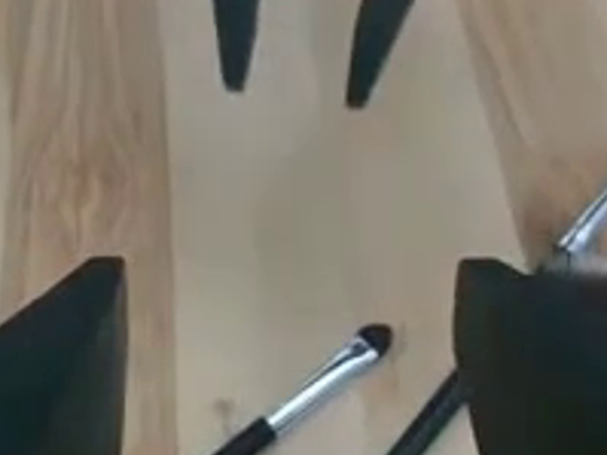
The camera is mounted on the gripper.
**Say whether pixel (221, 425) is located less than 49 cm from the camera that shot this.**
yep

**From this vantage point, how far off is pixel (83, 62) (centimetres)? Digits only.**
29.1

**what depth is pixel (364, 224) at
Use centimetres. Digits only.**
25.8

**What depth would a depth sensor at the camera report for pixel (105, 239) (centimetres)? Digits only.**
26.0

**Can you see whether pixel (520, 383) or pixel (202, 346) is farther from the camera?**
pixel (202, 346)

